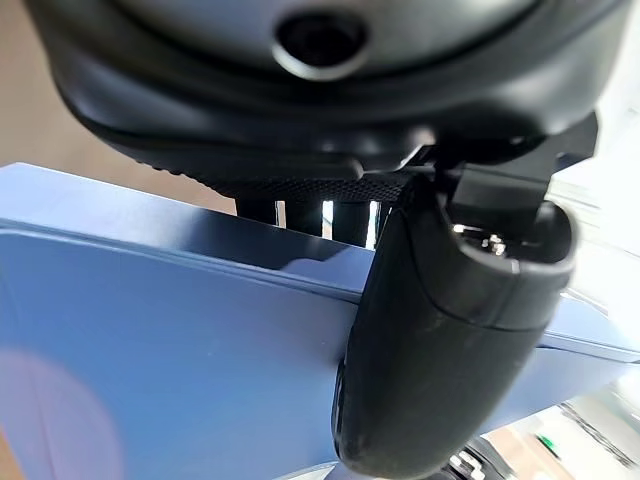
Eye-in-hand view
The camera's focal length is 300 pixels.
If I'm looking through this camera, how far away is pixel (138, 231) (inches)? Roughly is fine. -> 3 inches.
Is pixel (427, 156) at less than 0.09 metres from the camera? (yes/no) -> Yes.
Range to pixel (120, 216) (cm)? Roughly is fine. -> 9 centimetres.
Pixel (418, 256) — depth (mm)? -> 60 millimetres.
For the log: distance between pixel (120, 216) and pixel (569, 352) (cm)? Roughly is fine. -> 19 centimetres.
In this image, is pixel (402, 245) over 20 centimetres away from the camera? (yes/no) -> No.
